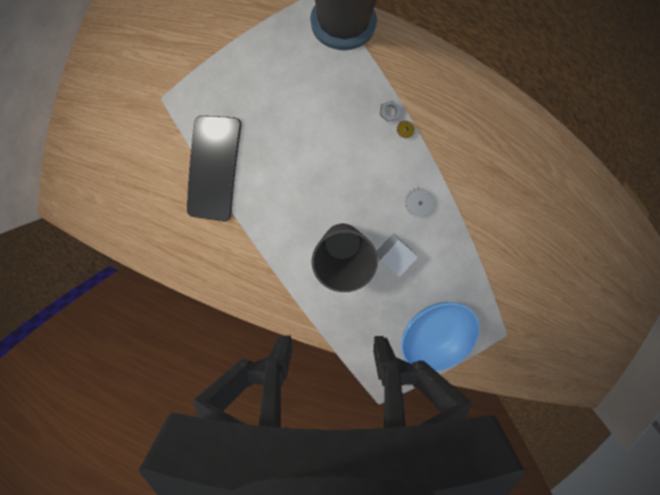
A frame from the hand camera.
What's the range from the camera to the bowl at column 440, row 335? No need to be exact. About 48 centimeters
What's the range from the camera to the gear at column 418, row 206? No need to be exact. About 40 centimeters
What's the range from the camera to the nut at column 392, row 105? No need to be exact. About 36 centimeters
